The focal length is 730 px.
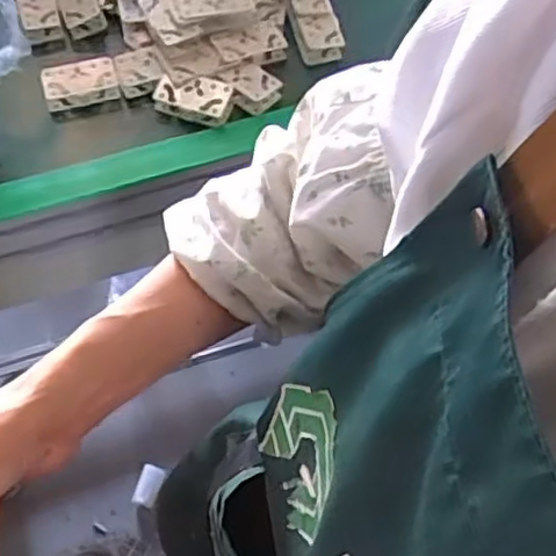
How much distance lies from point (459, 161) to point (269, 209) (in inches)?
6.70

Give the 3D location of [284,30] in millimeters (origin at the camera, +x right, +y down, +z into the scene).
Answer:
(5, -267, 847)

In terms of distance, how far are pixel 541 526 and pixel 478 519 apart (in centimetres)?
2.9

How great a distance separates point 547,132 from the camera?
23.3cm

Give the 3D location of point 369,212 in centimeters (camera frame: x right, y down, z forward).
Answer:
(4.4, -3.1, 37.3)

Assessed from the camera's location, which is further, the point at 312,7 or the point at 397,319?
the point at 312,7

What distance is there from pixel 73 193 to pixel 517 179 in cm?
56.7

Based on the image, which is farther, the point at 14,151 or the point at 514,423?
the point at 14,151

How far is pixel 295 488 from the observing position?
0.364m

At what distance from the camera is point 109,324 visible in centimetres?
39.5

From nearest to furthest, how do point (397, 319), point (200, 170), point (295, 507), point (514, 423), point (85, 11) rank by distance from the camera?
point (514, 423) < point (397, 319) < point (295, 507) < point (200, 170) < point (85, 11)

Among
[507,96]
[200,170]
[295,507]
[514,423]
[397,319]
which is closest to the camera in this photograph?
[514,423]

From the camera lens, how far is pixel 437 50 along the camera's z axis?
29.4 centimetres

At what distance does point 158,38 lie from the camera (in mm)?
810

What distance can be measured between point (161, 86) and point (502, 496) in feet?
2.188

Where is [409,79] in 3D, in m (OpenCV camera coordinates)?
(0.050, -0.076, 0.304)

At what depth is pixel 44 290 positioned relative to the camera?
2.901ft

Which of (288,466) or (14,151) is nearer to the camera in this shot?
(288,466)

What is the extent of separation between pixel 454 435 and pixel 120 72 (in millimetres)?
669

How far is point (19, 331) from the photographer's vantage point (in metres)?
1.394

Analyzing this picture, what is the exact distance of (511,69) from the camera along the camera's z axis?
24.4 centimetres

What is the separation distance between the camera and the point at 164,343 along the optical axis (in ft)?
1.333

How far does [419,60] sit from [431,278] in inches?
3.46
